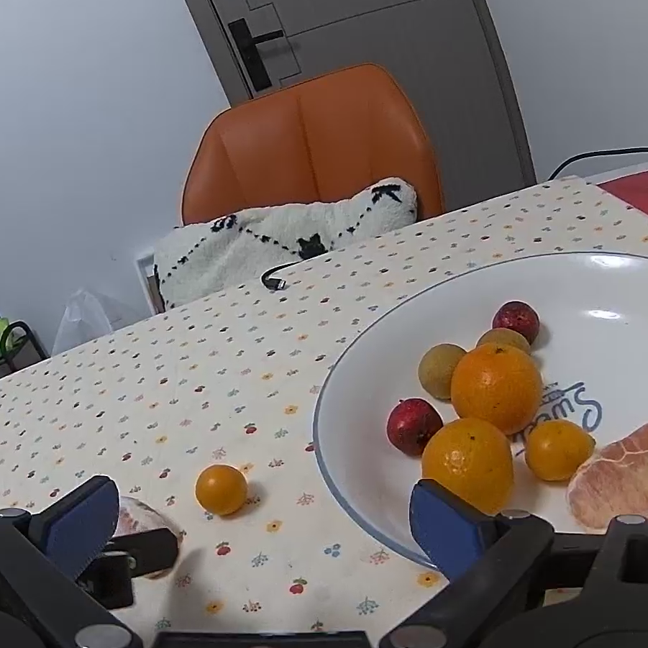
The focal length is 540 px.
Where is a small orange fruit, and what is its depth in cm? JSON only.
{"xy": [468, 459], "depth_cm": 17.8}
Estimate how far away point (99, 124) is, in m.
1.592
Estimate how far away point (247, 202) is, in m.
0.965
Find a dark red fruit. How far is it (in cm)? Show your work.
Location: (412, 421)
Edge pixels: (395, 447), (428, 403)
Apparent size = √((428 - 395)² + (447 - 403)²) = 55 px
Physical size ≈ 2.4 cm
Depth = focal length × physical size / apparent size = 540 × 2.4 / 55 = 23.6 cm
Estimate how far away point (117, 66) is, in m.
1.498
